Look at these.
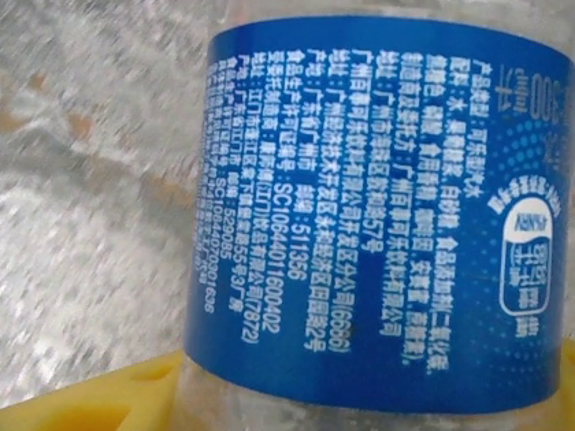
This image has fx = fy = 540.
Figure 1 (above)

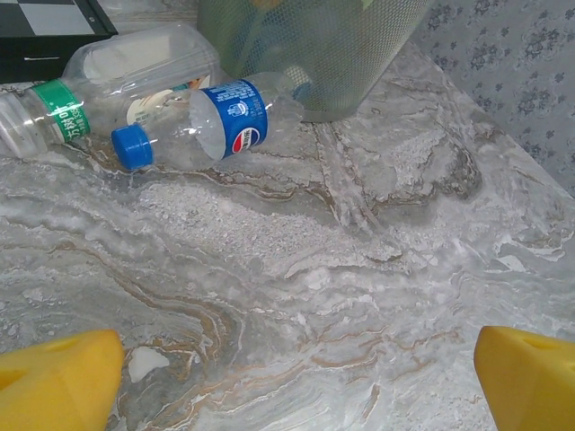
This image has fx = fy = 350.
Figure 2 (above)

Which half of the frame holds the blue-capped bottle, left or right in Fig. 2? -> left
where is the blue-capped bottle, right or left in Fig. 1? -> right
